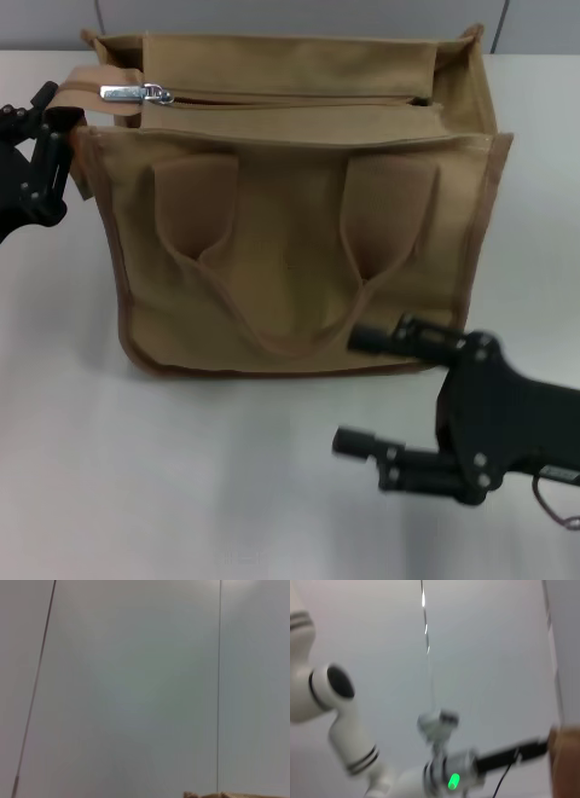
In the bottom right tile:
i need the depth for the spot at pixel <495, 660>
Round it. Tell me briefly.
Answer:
Looks like 34 inches.
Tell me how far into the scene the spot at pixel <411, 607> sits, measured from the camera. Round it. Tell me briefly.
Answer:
The depth is 33 inches.
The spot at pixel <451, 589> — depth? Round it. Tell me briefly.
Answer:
It's 34 inches away.
